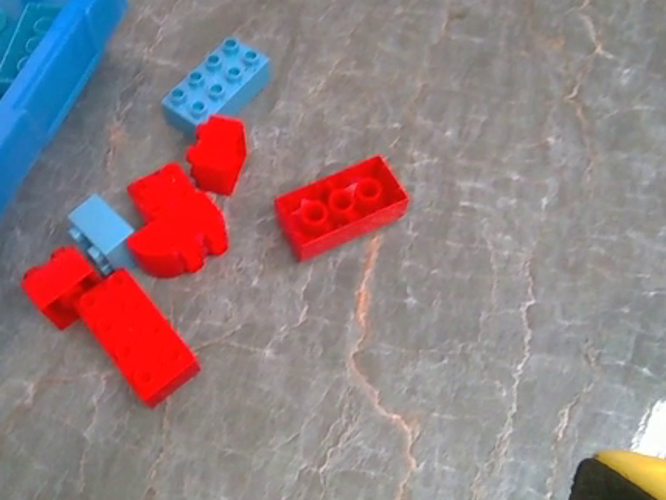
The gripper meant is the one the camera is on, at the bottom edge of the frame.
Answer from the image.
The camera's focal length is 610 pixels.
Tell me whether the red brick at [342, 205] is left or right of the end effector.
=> The red brick at [342, 205]? right.
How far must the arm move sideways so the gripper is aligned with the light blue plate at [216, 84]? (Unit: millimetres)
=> Just about 36mm left.
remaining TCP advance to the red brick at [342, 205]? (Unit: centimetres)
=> The red brick at [342, 205]: 23.4cm.
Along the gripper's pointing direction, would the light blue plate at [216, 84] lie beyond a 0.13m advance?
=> Yes.
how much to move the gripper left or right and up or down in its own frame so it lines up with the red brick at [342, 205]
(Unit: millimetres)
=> Shift 34mm right and 47mm down.
